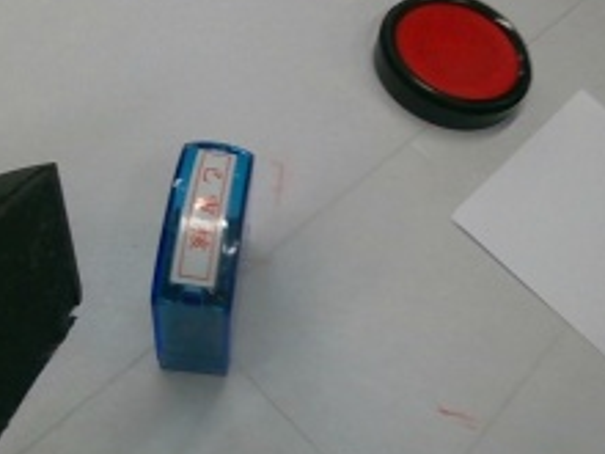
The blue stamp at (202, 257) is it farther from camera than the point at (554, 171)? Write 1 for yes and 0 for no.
0
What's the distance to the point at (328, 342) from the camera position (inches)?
about 7.7in
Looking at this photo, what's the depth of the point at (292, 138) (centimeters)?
about 23.3cm
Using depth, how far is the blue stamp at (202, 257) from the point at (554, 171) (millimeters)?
about 169mm
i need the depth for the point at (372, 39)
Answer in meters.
about 0.268m
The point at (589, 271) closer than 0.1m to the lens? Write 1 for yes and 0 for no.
0
